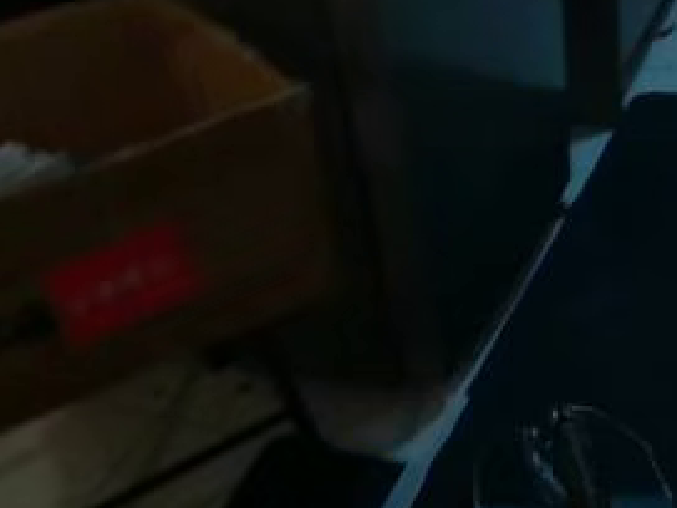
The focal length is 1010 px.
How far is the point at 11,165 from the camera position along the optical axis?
2.890ft

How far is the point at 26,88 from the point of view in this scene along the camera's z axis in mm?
980

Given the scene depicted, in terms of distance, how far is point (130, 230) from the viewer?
29.80 inches

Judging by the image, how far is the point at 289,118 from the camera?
2.534 ft

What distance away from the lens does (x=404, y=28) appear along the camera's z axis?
41.99 inches

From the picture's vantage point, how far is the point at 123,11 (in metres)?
0.986

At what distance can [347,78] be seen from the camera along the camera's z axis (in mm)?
1067

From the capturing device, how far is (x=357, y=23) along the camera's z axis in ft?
3.377

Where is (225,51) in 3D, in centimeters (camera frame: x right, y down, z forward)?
(-9.2, -16.9, 87.5)

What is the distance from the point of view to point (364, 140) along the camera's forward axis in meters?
1.101
